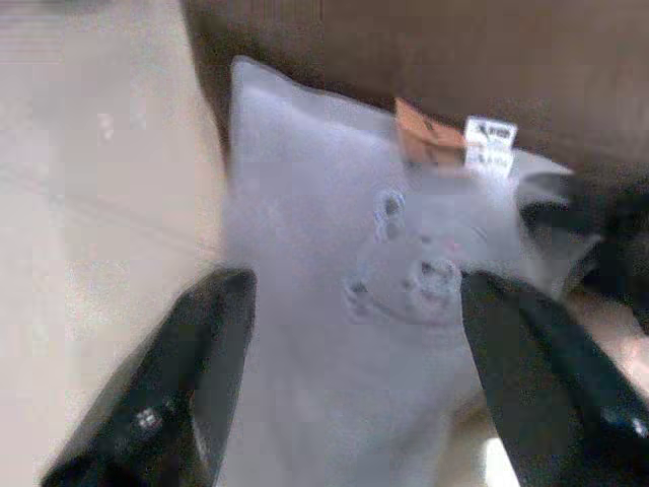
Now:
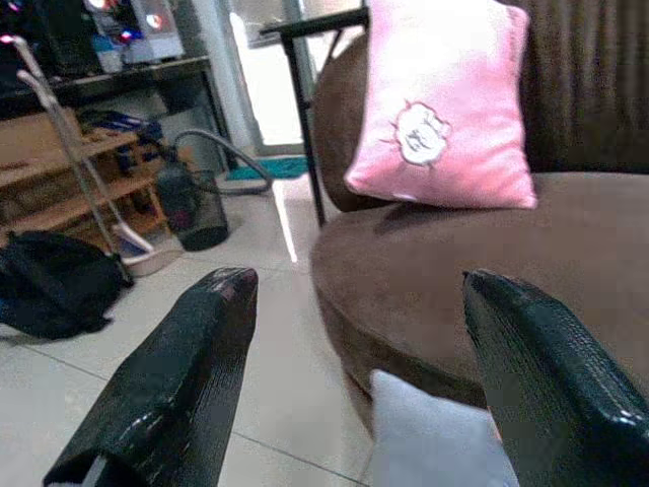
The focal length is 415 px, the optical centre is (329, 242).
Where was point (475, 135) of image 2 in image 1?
out of view
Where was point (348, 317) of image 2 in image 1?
[212, 18]
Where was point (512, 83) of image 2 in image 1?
out of view
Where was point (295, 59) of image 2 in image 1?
out of view
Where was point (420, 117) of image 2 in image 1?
out of view
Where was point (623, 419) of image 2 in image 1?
on the gripper
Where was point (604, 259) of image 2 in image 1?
out of view
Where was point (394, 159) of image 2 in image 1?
out of view
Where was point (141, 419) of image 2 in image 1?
on the gripper
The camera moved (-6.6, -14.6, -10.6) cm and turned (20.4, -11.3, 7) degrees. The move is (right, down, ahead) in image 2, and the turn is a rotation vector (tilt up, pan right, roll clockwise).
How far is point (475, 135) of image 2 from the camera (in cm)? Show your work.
Same point in image 1: out of view, so can't triangulate
Estimated depth ≈ 56.9 cm
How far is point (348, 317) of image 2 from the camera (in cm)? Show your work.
Same point in image 1: (212, 18)
Lens distortion: small
Corrected for the turn = (212, 18) rotated by (-20.4, 11.3, -7) degrees = (291, 197)
Shift in y = 197 - 317 = -120 px
Pixels from centre = 197 - 242 = -45 px
Depth = (focal length · move down - pixels from centre · move ahead) / shift = (415 · (-14.6) - (-45) · (-10.6)) / (-120) = (-6059 - 477) / (-120) = -6536 / (-120) = 54.5 cm
